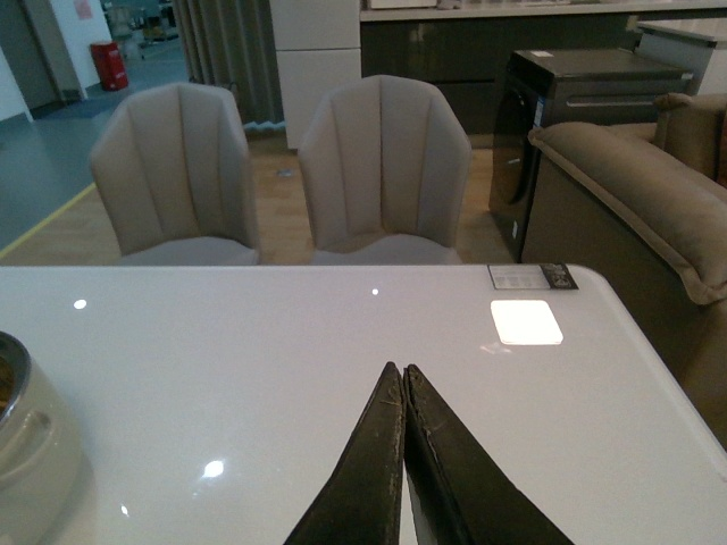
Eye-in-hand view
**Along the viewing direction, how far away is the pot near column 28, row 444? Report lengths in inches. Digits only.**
14.6

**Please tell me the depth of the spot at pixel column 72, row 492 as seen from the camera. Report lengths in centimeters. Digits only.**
45.2

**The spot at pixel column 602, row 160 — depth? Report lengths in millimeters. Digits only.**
1363

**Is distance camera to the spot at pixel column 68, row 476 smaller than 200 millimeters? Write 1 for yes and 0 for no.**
0

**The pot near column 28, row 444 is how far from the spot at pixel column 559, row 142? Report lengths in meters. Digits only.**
1.696

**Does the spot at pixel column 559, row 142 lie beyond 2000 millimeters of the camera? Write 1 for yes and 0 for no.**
0

